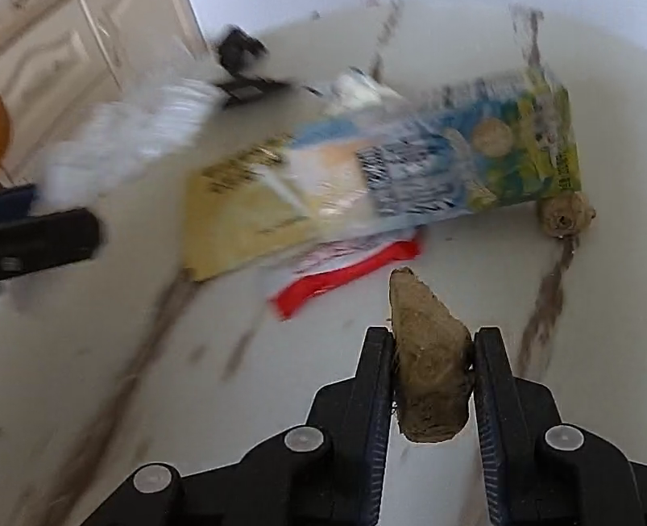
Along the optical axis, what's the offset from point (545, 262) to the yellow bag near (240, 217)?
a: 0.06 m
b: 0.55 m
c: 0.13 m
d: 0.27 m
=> a
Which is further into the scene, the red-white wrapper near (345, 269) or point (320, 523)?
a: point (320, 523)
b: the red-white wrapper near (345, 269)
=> b
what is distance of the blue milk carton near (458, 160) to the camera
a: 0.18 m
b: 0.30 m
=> a
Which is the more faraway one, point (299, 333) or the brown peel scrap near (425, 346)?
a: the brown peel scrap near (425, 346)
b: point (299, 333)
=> b
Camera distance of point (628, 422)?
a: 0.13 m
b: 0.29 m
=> a
